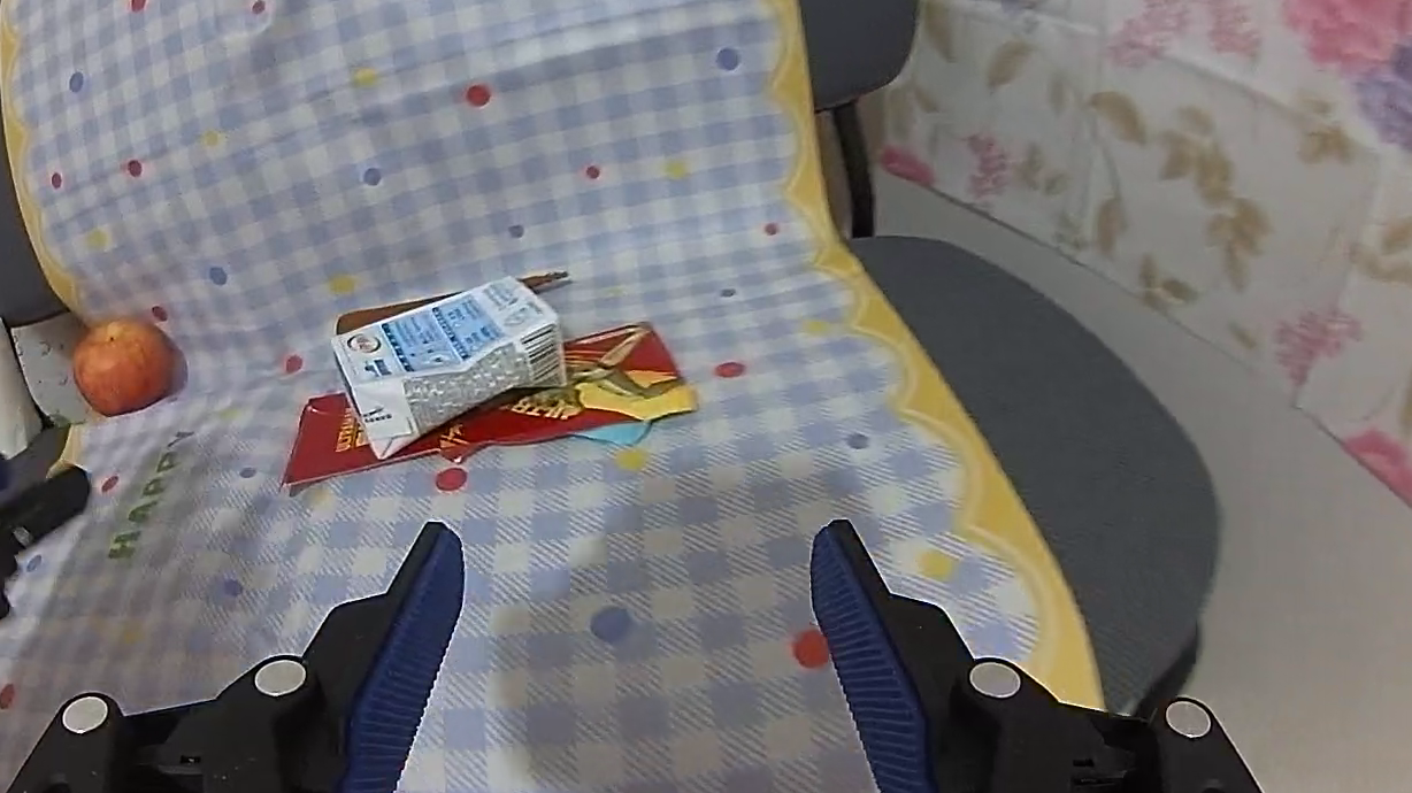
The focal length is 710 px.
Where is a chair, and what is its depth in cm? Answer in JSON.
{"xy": [1029, 360], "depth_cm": 31.2}
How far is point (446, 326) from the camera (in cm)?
34.9
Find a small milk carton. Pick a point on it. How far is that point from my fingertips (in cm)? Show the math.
Where the fingertips would meet: at (639, 555), depth ≈ 12.9 cm
Small milk carton: at (454, 360), depth ≈ 32.6 cm
Forward = object depth - fingertip depth = 32.6 - 12.9 = 19.7 cm
Right of the fingertips ≈ -8.5 cm
Down from the fingertips ≈ -3.6 cm
Distance = sqrt(forward^2 + right^2 + down^2) = sqrt(19.7^2 + (-8.5)^2 + (-3.6)^2) = 21.8 cm
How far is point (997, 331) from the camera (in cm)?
33.6
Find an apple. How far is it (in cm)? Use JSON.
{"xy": [123, 366], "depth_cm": 41.3}
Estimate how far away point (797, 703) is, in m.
0.21
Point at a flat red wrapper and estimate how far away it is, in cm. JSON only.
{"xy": [512, 423], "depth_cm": 32.9}
